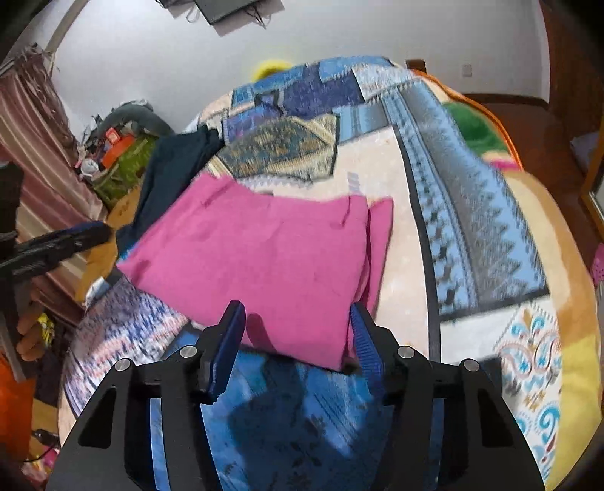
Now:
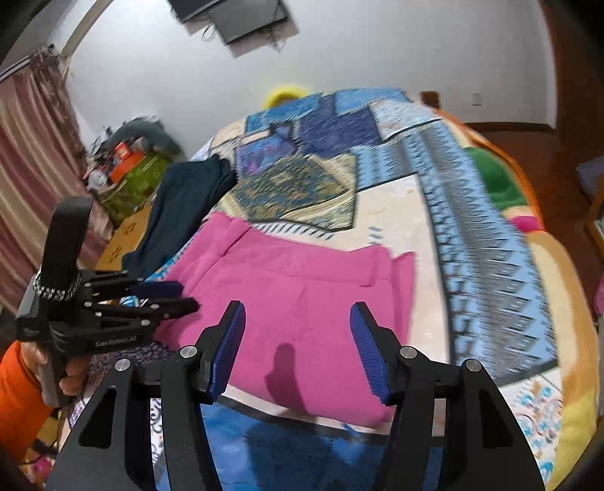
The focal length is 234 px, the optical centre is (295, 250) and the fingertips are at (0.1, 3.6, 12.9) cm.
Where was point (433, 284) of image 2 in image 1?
[409, 215]
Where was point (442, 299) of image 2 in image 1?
[418, 228]
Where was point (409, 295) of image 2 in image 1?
[384, 229]
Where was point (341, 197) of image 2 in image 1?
[321, 150]
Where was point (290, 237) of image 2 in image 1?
[271, 189]
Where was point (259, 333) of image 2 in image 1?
[238, 278]
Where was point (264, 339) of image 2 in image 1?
[243, 283]
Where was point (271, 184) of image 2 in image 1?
[255, 144]
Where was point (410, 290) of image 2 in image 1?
[385, 224]
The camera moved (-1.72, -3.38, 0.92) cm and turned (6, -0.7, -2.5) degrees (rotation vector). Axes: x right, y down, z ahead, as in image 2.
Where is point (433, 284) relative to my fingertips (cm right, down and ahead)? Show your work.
Match in image 1: (409, 215)
Lens distortion: too large to triangulate
Depth by eye ≈ 16.3 cm
Right of the camera ≈ 11.2 cm
Down from the camera ≈ 2.7 cm
Offset = (right, down, depth) − fingertips = (11.2, 2.7, 16.3) − (0.1, 3.6, 12.9) = (11.1, -0.9, 3.4) cm
If I closed now, would that point be between the fingertips? no
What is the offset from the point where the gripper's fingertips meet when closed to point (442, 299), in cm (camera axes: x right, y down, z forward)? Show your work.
Match in image 1: (418, 228)
Lens distortion: too large to triangulate
Depth by eye ≈ 15.1 cm
Right of the camera ≈ 11.3 cm
Down from the camera ≈ 3.8 cm
Offset = (right, down, depth) − fingertips = (11.3, 3.8, 15.1) − (0.1, 3.6, 12.9) = (11.2, 0.2, 2.2) cm
If I closed now, would that point be between the fingertips? no
